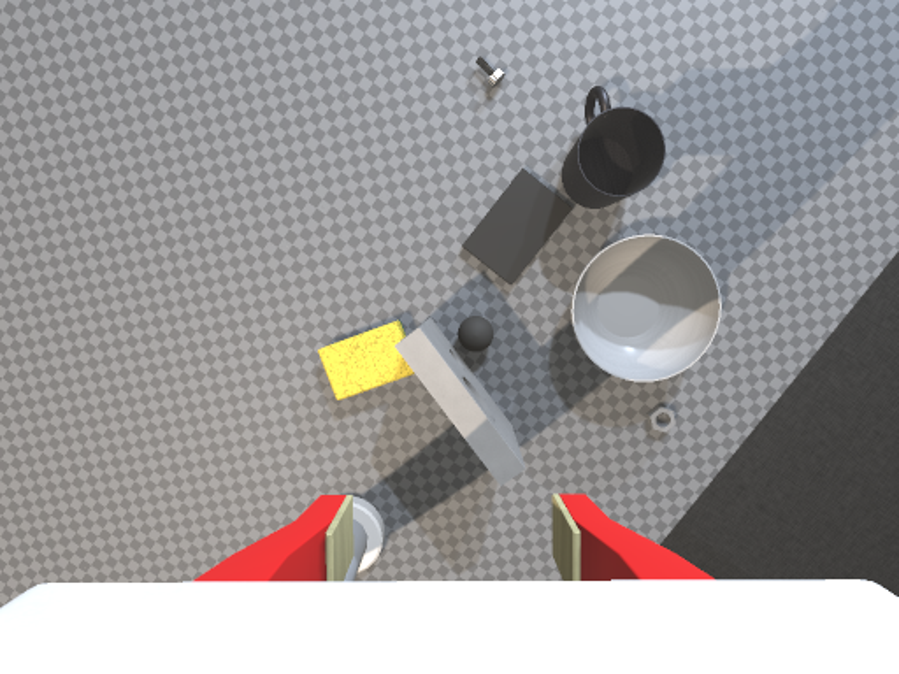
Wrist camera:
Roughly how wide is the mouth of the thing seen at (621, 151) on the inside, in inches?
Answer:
3.1
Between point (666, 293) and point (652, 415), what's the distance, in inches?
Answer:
5.4
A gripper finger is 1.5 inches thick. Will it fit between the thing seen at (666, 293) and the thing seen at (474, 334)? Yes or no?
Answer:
Yes
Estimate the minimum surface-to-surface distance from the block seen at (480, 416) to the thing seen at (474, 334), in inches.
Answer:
0.4
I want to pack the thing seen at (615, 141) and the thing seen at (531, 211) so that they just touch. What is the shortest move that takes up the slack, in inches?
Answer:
0.4
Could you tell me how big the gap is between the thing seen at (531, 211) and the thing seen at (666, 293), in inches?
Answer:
2.1
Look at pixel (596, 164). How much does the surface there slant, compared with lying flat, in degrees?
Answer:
0
